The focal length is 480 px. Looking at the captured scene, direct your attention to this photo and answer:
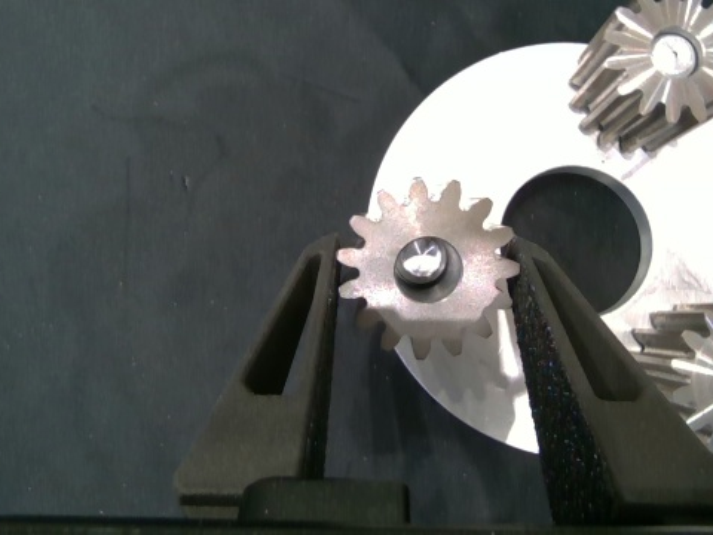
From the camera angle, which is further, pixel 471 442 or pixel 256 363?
pixel 471 442

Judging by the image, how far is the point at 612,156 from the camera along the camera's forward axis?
16.6cm

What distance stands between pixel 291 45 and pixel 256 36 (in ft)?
0.045

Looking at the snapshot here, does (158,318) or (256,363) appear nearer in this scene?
(256,363)

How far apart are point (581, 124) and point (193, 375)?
16.0cm

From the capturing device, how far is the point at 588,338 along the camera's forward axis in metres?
0.090

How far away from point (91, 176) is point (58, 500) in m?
0.111

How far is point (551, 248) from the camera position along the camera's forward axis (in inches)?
6.58

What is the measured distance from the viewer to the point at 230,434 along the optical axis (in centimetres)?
7.1

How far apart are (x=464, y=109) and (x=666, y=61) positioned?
6.3 centimetres

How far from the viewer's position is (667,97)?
13.5 centimetres

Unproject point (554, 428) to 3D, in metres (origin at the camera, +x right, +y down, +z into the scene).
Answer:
(0.037, 0.030, 0.087)

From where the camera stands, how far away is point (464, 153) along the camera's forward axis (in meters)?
0.169

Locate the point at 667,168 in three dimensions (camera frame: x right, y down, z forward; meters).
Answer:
(0.110, -0.035, 0.164)

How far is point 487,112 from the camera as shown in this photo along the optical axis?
17.0 centimetres

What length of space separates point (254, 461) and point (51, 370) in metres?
0.136

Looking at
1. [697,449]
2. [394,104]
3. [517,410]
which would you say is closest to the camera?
[697,449]

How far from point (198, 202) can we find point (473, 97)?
105 mm

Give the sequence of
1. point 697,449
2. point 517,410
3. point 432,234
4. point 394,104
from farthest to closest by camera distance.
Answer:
point 394,104 → point 517,410 → point 432,234 → point 697,449

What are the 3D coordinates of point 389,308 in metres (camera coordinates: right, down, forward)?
(0.008, 0.009, 0.107)

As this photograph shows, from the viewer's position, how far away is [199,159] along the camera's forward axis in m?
0.176

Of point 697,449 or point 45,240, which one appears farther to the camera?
point 45,240

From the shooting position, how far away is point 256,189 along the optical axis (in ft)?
0.571
